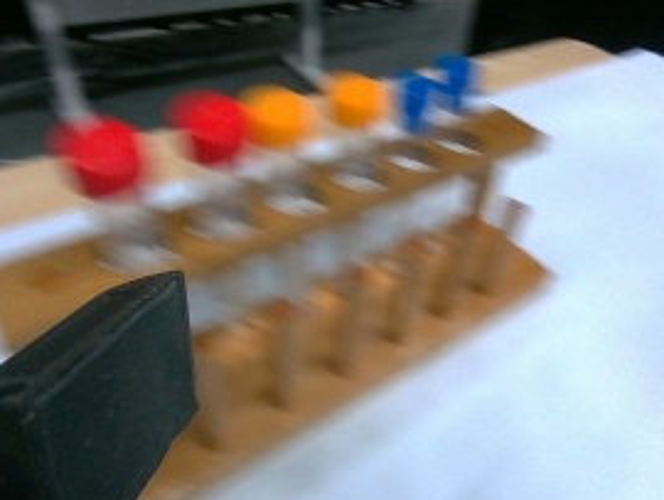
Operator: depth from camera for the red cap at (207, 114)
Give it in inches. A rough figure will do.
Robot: 6in
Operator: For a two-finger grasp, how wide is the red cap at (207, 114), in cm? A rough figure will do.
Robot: 2cm
